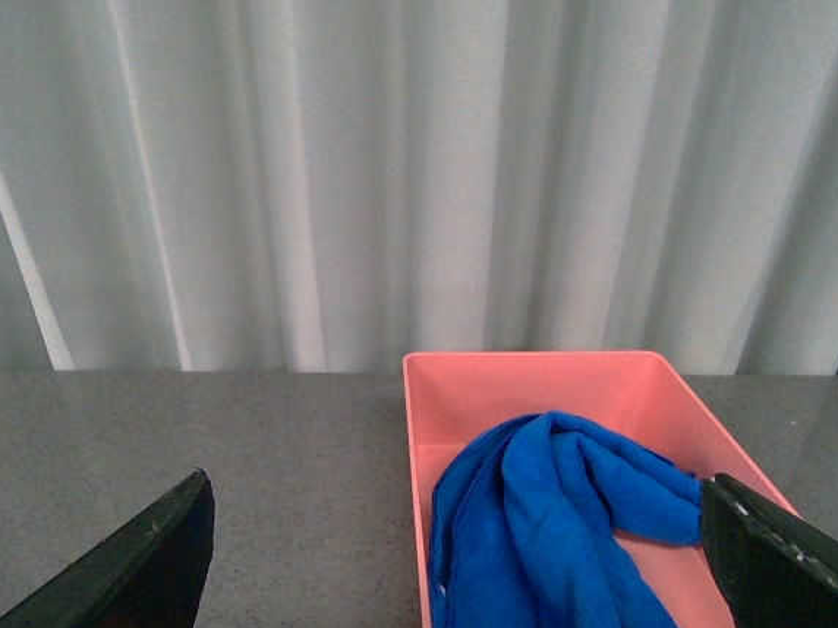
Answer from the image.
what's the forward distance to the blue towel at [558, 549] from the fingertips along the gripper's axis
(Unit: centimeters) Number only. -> 19.7
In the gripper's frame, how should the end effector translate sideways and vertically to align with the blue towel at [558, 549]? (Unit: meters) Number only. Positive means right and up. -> (0.099, -0.236)
